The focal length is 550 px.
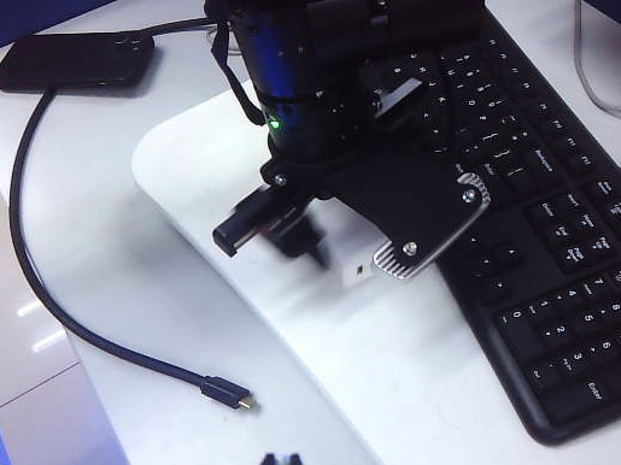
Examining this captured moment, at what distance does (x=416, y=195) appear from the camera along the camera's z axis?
0.949 feet

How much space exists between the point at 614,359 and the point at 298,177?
221 millimetres

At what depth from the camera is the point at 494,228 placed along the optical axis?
38.3 centimetres

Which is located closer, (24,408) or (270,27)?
(270,27)

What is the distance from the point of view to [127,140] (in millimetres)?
542

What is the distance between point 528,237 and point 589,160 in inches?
3.15

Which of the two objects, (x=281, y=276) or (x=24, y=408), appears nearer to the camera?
(x=281, y=276)

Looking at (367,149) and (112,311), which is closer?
(367,149)

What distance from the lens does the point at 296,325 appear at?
1.263 ft

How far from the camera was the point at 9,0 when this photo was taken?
61.3 cm

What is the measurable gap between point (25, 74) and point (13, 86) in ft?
0.061

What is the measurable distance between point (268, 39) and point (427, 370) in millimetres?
228

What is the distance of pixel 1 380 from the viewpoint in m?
1.349

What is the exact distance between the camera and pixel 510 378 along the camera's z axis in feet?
1.101

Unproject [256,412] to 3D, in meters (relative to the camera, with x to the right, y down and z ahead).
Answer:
(-0.037, 0.123, 0.374)

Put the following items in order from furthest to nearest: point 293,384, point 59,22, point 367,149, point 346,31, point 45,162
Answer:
point 59,22
point 45,162
point 293,384
point 367,149
point 346,31

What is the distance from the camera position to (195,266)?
0.450m

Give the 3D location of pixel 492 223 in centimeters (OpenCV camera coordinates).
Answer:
(13.0, -0.6, 38.6)

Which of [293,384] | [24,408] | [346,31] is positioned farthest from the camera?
[24,408]

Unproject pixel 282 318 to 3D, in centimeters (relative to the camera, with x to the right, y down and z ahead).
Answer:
(-2.0, 6.1, 38.9)

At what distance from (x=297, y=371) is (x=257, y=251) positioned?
9.6 centimetres

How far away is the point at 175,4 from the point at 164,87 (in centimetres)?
15.0

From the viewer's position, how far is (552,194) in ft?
1.275
